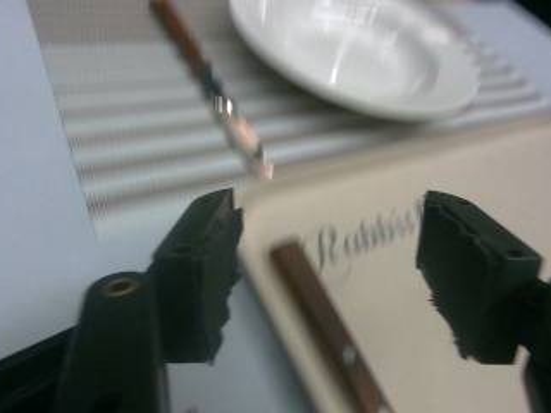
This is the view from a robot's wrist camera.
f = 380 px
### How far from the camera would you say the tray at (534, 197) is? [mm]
276mm.

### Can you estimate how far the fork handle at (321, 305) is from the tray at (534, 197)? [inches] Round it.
8in.

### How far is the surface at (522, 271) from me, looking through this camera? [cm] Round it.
7cm.

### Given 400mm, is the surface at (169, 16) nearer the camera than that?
Yes.

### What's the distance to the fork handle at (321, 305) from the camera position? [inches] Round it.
7in.

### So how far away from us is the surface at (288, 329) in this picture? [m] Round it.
0.17m.

